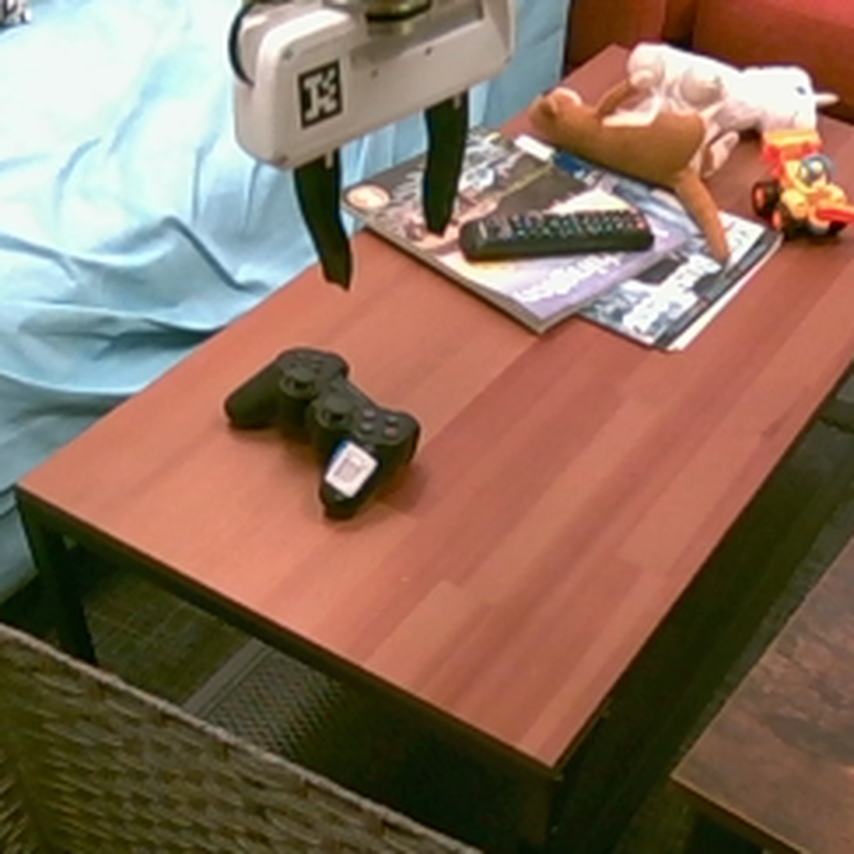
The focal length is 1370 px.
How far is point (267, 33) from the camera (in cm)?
71.9
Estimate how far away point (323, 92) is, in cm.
75.3
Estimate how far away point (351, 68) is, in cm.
76.4
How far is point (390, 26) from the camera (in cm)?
75.5
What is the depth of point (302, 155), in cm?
76.3
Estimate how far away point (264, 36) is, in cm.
71.9
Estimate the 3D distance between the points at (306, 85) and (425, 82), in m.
0.094
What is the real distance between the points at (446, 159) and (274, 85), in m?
0.164
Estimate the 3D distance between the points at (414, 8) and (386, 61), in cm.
3.3
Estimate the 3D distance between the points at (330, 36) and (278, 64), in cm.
3.7
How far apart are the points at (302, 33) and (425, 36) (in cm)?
9.8
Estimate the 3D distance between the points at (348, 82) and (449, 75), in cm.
8.4
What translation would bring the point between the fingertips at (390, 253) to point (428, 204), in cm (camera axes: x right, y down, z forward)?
2.4, -3.5, 1.3
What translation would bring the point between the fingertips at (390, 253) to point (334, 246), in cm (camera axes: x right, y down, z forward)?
-2.8, 0.8, -5.2
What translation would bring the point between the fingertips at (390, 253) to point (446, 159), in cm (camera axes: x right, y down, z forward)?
3.8, -5.5, -1.9
